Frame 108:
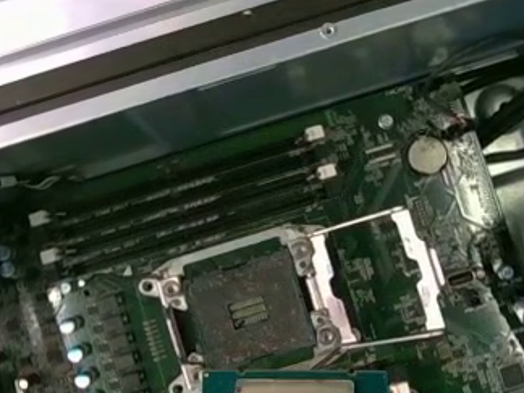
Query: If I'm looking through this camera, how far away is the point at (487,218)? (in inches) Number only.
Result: 13.3
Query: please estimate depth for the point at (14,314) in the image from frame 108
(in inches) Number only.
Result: 13.3
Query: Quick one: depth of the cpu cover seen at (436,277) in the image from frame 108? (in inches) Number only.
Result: 11.2
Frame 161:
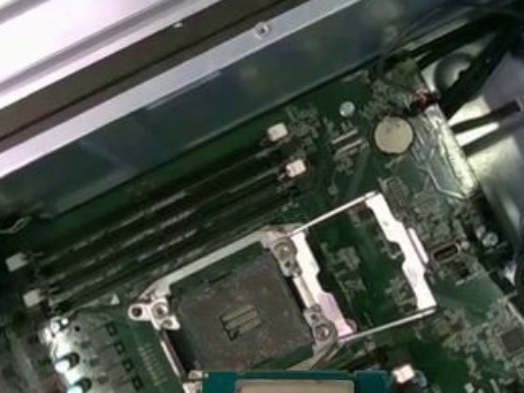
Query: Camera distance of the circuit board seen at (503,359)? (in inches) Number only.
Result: 13.0
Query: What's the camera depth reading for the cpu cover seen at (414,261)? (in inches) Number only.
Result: 11.3
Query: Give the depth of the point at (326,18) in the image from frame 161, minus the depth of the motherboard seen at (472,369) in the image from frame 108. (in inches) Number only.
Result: -5.4
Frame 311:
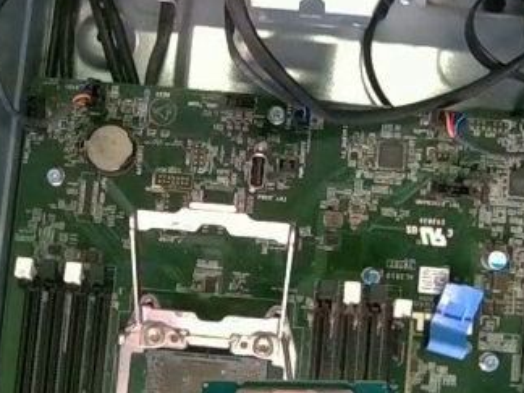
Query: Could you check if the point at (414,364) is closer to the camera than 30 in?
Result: yes
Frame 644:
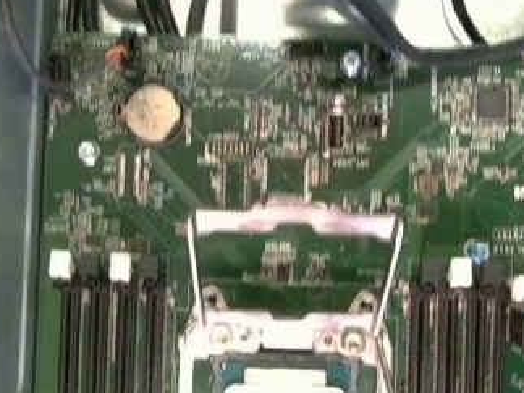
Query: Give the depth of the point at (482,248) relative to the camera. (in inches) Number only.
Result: 8.8
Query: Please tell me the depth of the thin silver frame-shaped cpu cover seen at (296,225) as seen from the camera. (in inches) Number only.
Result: 9.1
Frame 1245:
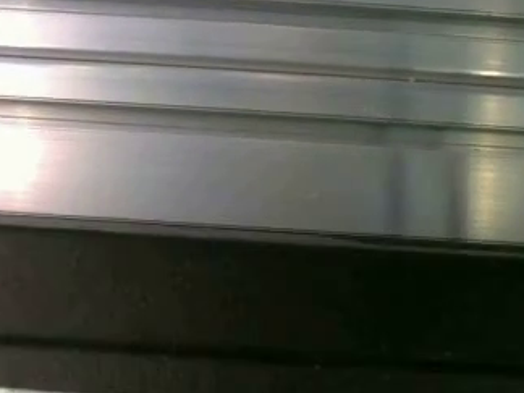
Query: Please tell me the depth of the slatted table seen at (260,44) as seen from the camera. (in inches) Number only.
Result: 9.0
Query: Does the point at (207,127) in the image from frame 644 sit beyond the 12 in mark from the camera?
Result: no
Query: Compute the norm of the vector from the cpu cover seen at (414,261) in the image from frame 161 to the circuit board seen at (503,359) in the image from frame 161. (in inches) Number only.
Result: 3.6
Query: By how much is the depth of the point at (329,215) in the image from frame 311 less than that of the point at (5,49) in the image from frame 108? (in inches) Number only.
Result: 3.3
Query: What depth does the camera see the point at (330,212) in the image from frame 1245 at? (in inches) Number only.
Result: 9.0
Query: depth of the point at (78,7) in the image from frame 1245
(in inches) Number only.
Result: 8.9
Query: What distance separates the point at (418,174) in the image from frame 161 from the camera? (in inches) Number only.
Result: 13.3
